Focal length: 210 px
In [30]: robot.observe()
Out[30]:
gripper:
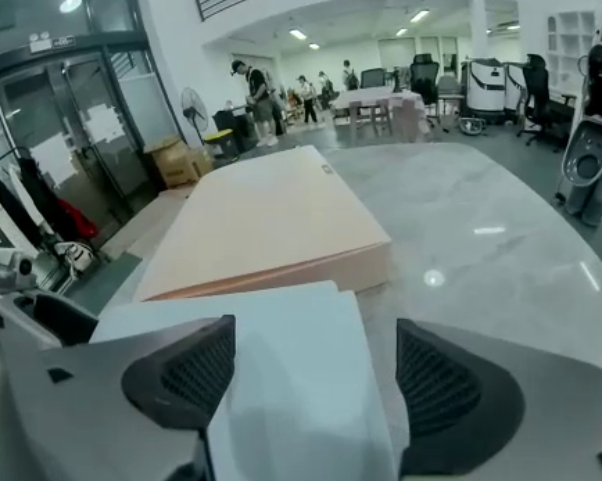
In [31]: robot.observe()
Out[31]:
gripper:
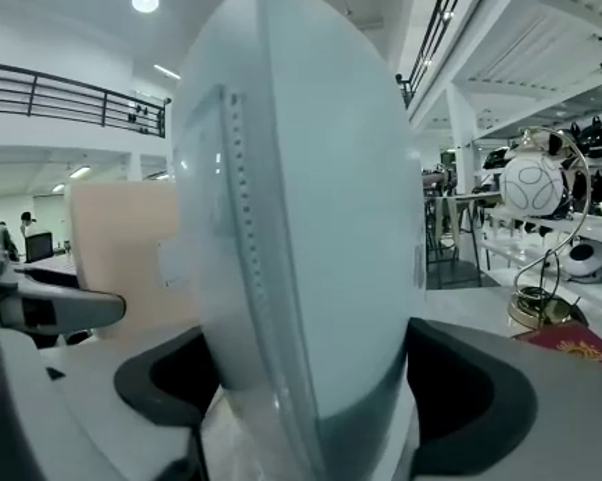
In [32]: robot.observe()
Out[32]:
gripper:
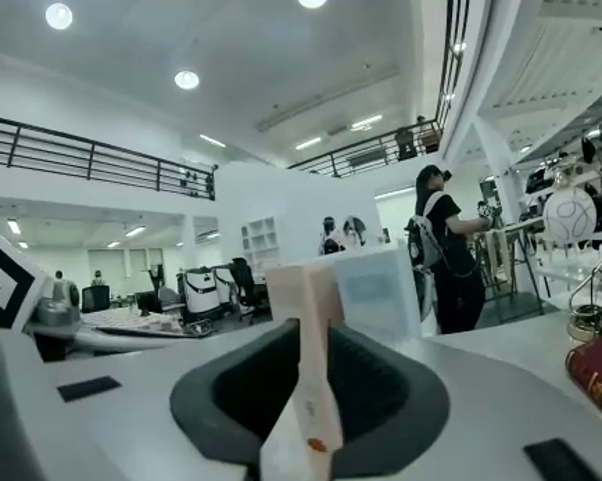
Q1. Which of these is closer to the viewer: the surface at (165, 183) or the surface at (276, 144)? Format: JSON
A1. {"answer": "surface at (165, 183)"}

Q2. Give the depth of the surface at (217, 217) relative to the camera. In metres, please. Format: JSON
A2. {"answer_m": 5.23}

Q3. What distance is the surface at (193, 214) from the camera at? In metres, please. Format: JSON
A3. {"answer_m": 4.69}

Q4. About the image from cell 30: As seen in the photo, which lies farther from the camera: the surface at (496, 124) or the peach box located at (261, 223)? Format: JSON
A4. {"answer": "surface at (496, 124)"}

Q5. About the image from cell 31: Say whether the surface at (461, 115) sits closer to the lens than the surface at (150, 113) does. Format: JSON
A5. {"answer": true}

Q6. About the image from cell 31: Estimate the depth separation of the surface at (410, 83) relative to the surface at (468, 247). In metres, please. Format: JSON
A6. {"answer_m": 1.69}

